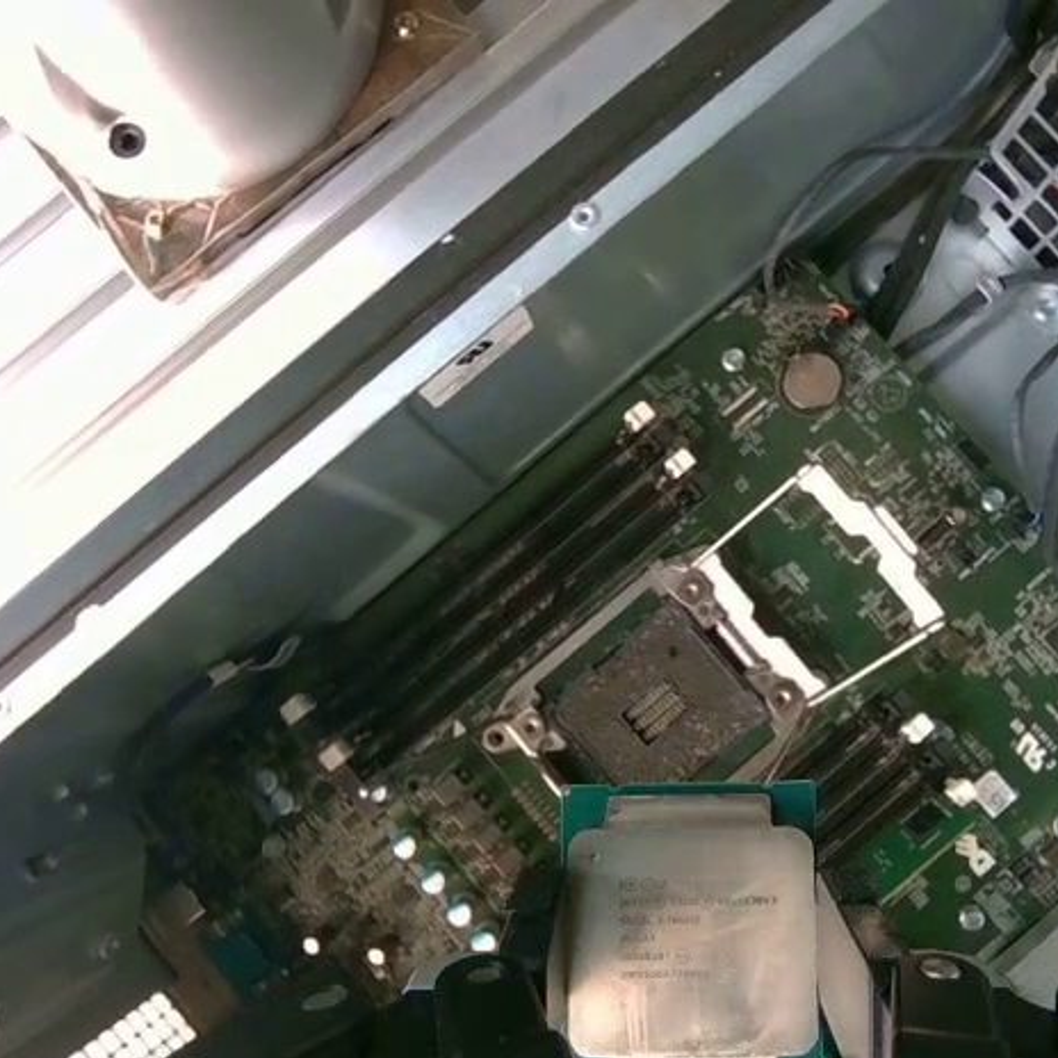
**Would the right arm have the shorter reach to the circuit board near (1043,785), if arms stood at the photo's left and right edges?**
yes

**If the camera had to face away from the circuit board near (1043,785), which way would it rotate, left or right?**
left

